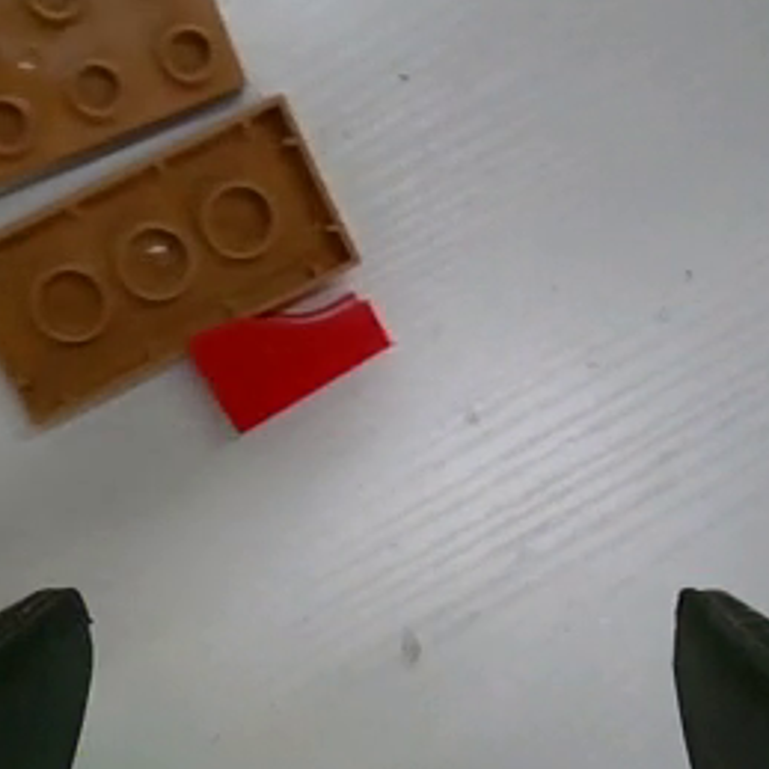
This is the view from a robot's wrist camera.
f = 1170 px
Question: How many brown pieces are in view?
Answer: Two brown pieces.

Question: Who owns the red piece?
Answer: The photo can't show who owns the red piece.

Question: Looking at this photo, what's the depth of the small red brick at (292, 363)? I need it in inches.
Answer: approximately 8.0 inches

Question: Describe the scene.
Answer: A whitish surface with faint streaks and a few dark specks fills most of the view. Toy building pieces lie at the upper left: brown ones with their undersides showing and a red one with a curved edge. Dark gripper fingertips show at the lower left and right edges.

